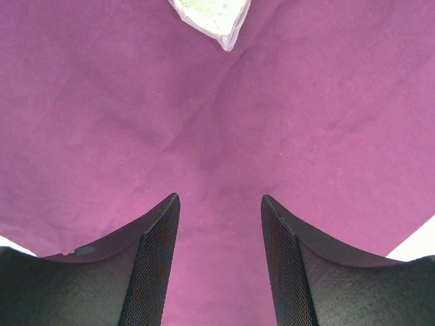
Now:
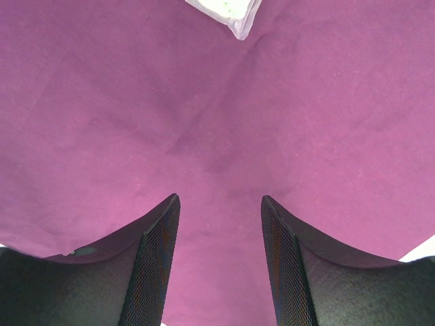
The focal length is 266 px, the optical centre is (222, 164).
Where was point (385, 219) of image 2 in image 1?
[366, 217]
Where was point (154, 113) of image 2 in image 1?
[154, 115]
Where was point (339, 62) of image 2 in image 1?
[313, 71]
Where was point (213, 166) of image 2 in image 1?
[205, 163]
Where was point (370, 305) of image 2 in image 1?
on the gripper
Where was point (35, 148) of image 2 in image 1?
[46, 145]
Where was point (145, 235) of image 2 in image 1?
on the gripper
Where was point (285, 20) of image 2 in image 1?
[265, 37]
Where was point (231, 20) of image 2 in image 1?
[219, 35]
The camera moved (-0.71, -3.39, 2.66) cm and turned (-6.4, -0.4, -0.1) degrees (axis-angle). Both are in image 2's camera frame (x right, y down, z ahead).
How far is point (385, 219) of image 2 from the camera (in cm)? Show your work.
Match in image 1: (366, 217)
Lens distortion: small
Without the rotation = (366, 217) rotated by (6.4, 0.4, 0.1) degrees = (366, 187)
Parallax in y = 187 - 219 = -32 px
Pixels from centre = 187 - 164 = 23 px
Depth = (focal length · move down - pixels from centre · move ahead) / parallax = (266 · (-3.39) - 23 · 2.66) / (-32) = (-901.74 - 61.18) / (-32) = -962.92 / (-32) = 30.1 cm
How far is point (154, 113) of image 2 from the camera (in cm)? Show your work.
Match in image 1: (154, 115)
Lens distortion: small
Without the rotation = (154, 115) rotated by (6.4, 0.4, 0.1) degrees = (154, 83)
Parallax in y = 83 - 113 = -30 px
Pixels from centre = 83 - 164 = -81 px
Depth = (focal length · move down - pixels from centre · move ahead) / parallax = (266 · (-3.39) - (-81) · 2.66) / (-30) = (-901.74 - (-215.46)) / (-30) = -686.28 / (-30) = 22.9 cm
